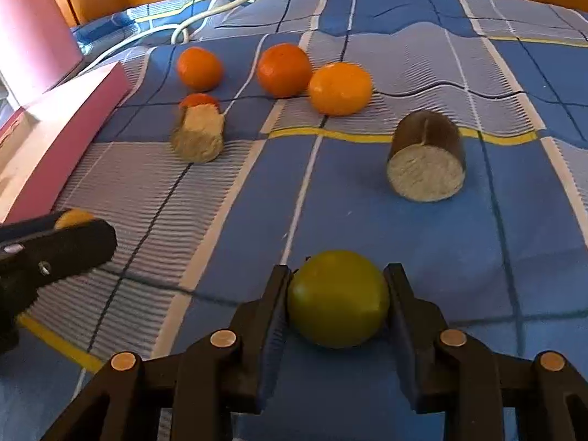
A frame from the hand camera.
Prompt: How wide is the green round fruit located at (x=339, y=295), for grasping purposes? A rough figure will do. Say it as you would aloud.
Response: Thirty-two millimetres.

